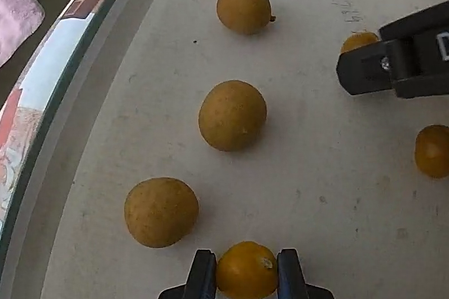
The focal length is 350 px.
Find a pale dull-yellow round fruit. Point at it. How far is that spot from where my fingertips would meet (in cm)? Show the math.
Where the fingertips would meet: at (246, 261), depth ~ 13.1 cm
Pale dull-yellow round fruit: at (160, 206), depth ~ 11.6 cm
Ahead = object depth - fingertip depth = 11.6 - 13.1 = -1.5 cm
Right of the fingertips ~ -2.9 cm
Down from the fingertips ~ -2.2 cm
Straight-line distance = sqrt(ahead**2 + right**2 + down**2) = sqrt((-1.5)**2 + (-2.9)**2 + (-2.2)**2) = 3.9 cm
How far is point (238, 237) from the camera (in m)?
0.132
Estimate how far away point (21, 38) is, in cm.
36.0
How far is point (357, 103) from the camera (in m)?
0.151
